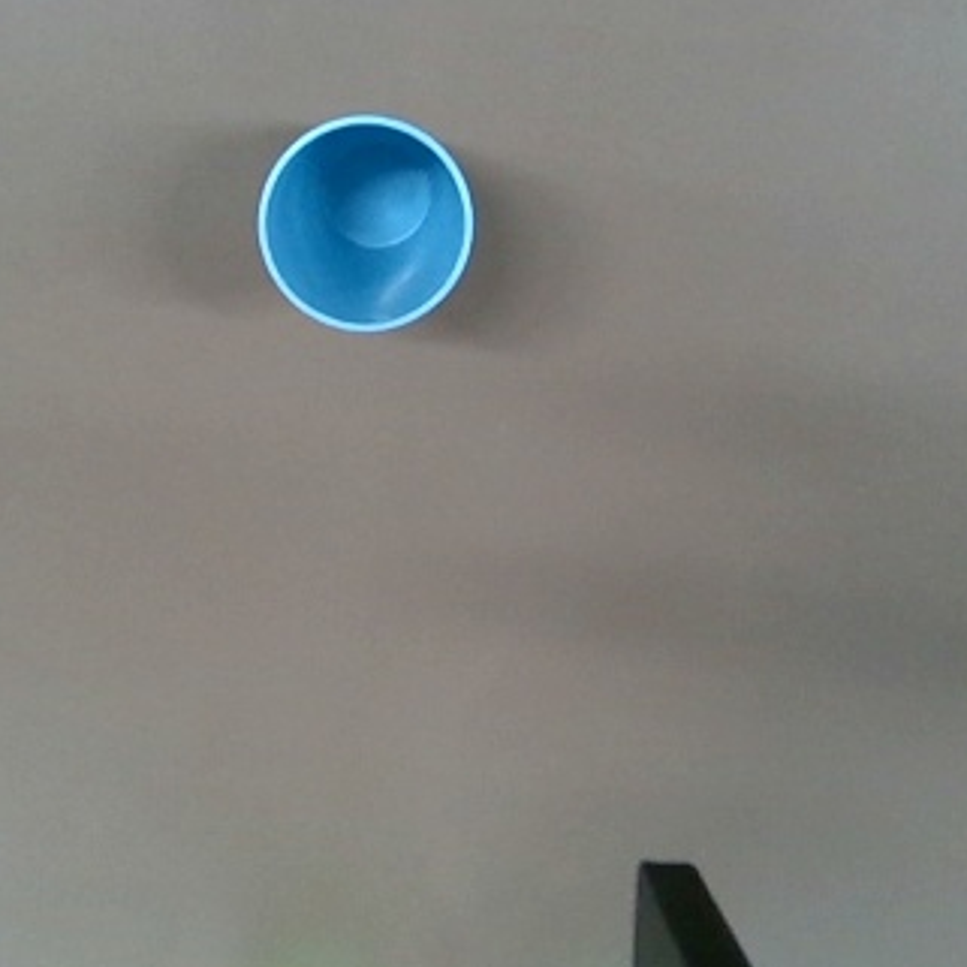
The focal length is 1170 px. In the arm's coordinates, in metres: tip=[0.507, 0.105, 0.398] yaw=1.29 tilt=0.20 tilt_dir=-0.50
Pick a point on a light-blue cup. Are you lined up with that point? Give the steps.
Light-blue cup: pixel (363, 203)
Going straight down, the gripper lands at: (385, 327)
Offset right in the picture: about -0.009 m
Offset up in the picture: about 0.058 m
Picture right, in the arm's axes = (cos(yaw), sin(yaw)) = (cos(1.29), sin(1.29)) = (0.277, 0.961)
Picture up, in the arm's axes = (-sin(yaw), cos(yaw)) = (-0.961, 0.277)
Move = offset right * picture right + offset up * picture up = -0.009 * (0.277, 0.961) + 0.058 * (-0.961, 0.277) = (-0.058, 0.007) m
Goal = tip + move = (0.507, 0.105) + (-0.058, 0.007) = (0.449, 0.112) m
Length of the move = sqrt((-0.058)^2 + 0.007^2) = 0.058 m
Lined up (within 0.02 m)? 0.058 >= 0.02, so no
